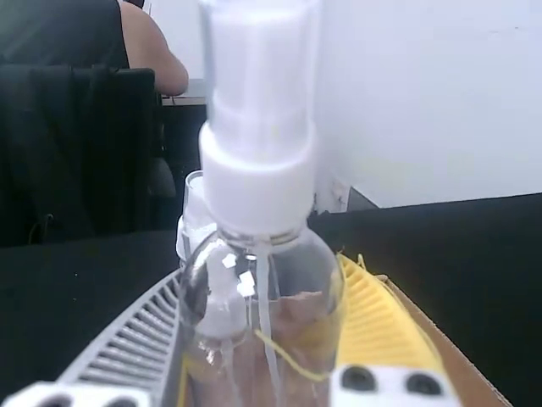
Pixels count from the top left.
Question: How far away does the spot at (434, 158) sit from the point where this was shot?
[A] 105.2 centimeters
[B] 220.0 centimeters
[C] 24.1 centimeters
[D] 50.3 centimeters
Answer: A

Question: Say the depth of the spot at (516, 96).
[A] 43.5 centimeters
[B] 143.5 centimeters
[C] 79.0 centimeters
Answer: C

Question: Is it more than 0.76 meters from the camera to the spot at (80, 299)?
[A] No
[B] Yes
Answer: A

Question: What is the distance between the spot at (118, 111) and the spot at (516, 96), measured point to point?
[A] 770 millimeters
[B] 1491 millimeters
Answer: A

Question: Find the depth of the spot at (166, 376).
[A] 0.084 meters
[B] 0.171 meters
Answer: A

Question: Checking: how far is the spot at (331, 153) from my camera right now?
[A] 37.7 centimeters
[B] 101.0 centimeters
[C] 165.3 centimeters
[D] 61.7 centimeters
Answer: C

